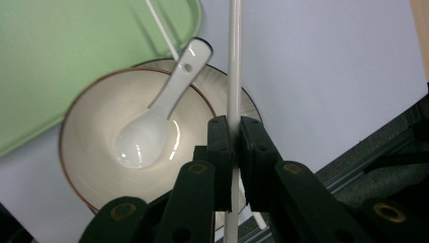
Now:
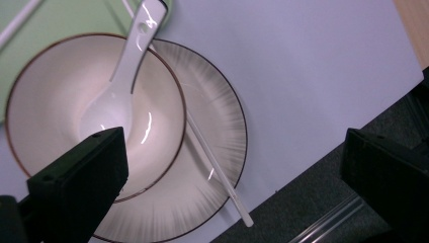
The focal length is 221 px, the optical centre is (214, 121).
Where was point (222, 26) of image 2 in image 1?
[246, 40]
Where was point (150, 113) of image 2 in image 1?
[178, 128]
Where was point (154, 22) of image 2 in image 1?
[199, 64]
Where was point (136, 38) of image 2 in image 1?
[180, 76]
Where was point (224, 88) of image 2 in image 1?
[248, 107]
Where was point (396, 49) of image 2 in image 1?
[407, 64]
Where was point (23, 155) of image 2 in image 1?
[75, 180]
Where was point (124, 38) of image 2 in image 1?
[168, 74]
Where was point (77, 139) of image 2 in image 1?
[113, 154]
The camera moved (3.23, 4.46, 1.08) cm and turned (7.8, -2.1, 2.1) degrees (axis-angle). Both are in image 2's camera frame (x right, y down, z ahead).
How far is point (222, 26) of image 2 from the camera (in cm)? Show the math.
Same point in image 1: (246, 40)
Lens distortion: small
With the camera's turn undone = (246, 40) rotated by (-7.8, 2.1, -2.1) degrees = (251, 71)
Parallax in y = 71 - 26 = 45 px
Pixels from centre = 71 - 121 = -50 px
Depth = (focal length * move down - pixels from centre * move ahead) / parallax = (221 * 4.46 - (-50) * 1.08) / 45 = (985.66 - (-54)) / 45 = 1039.66 / 45 = 23.1 cm
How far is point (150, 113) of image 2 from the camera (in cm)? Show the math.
Same point in image 1: (178, 128)
Lens distortion: small
With the camera's turn undone = (178, 128) rotated by (-7.8, 2.1, -2.1) degrees = (187, 160)
Parallax in y = 160 - 113 = 47 px
Pixels from centre = 160 - 121 = 39 px
Depth = (focal length * move down - pixels from centre * move ahead) / parallax = (221 * 4.46 - 39 * 1.08) / 47 = (985.66 - 42.12) / 47 = 943.54 / 47 = 20.1 cm
